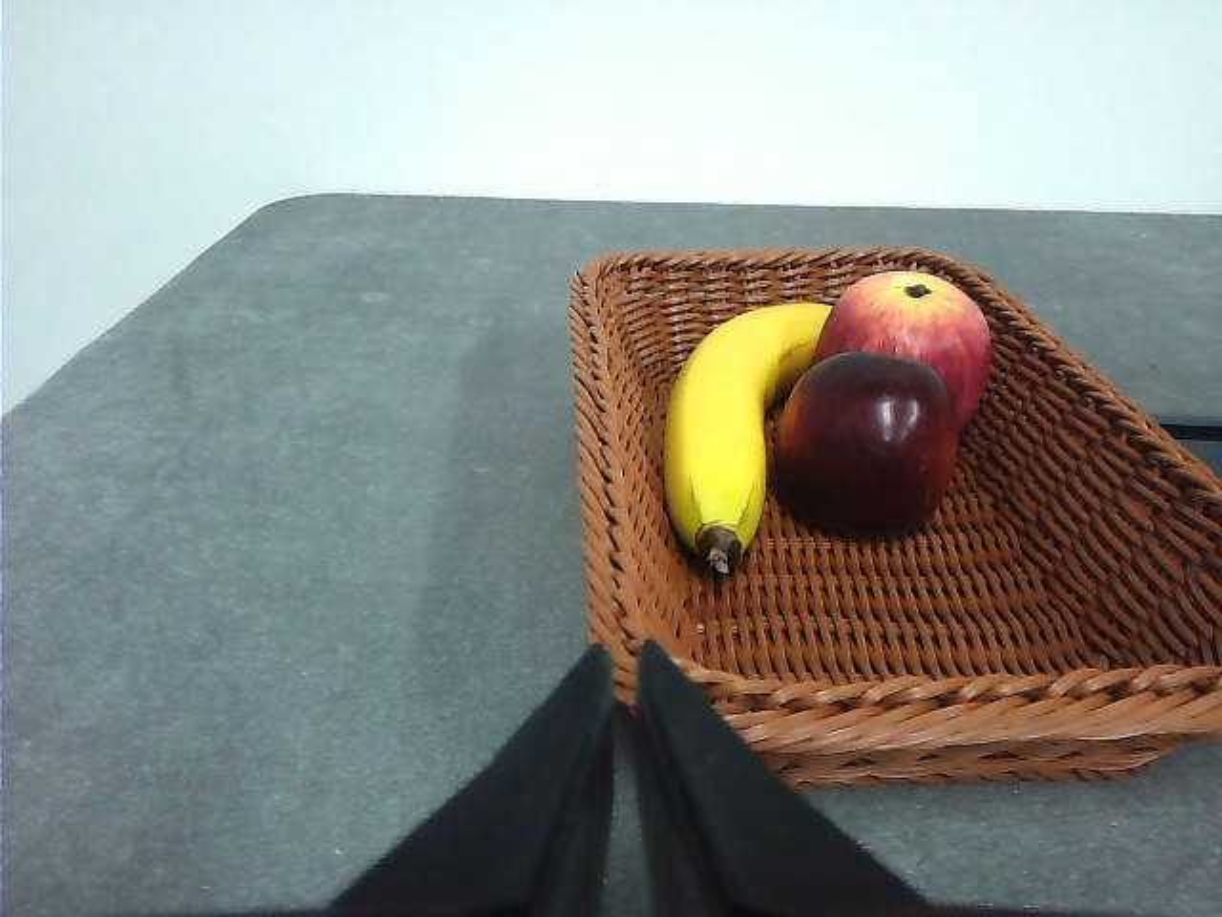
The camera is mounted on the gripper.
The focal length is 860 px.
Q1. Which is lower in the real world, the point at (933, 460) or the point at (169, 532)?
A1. The point at (169, 532).

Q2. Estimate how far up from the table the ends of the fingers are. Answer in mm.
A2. About 114 mm.

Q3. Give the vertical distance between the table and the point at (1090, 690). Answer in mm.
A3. About 61 mm.

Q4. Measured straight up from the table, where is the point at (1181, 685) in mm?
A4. About 60 mm.

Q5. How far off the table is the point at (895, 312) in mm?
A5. About 74 mm.

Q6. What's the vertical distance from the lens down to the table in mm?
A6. About 206 mm.

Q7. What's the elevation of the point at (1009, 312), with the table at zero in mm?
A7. About 62 mm.

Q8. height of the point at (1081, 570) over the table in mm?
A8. About 21 mm.

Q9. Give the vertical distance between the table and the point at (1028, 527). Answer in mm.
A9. About 17 mm.

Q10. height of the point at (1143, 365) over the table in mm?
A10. About 0 mm.

